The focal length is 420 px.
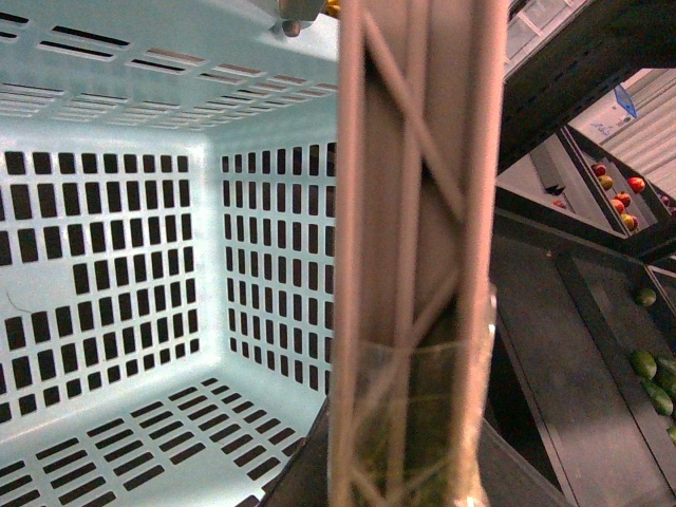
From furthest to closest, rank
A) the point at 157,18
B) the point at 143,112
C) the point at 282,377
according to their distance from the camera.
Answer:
the point at 282,377 → the point at 143,112 → the point at 157,18

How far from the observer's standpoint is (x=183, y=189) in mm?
339

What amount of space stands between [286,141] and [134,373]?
0.706 feet

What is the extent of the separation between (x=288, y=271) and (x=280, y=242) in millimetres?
24

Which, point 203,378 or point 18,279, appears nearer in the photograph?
point 18,279

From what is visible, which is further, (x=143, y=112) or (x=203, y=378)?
(x=203, y=378)

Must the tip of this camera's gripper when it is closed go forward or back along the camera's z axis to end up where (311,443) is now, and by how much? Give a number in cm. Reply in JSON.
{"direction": "back", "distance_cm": 3.6}

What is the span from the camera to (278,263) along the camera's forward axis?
325mm

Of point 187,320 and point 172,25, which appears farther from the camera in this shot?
point 187,320

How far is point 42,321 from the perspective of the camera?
0.910ft

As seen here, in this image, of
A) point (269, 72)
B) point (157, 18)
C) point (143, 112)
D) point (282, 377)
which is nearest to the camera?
point (157, 18)

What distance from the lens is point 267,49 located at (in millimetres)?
167

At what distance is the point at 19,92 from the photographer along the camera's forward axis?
0.195m

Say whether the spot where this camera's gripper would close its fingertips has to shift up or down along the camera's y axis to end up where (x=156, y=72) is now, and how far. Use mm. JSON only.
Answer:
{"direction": "up", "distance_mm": 100}

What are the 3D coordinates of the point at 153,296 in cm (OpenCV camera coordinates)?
(-14.6, 3.0, 33.3)

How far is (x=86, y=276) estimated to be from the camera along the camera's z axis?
0.965 ft

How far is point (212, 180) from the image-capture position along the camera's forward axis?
1.141ft

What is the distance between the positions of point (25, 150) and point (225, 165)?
13.3 centimetres

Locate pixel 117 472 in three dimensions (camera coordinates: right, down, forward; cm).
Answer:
(-13.7, 13.3, 26.0)

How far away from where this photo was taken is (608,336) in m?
1.049

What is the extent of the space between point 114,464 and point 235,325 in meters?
0.140

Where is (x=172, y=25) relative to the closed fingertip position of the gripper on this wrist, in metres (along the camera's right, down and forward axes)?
(-0.066, -0.097, 0.039)

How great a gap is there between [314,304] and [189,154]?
0.517 ft

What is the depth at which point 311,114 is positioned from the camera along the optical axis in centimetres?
27.3

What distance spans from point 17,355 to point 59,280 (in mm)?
53

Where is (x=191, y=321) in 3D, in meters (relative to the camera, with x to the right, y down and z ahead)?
(-0.126, 0.054, 0.362)

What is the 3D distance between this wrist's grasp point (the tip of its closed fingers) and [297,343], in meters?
0.258
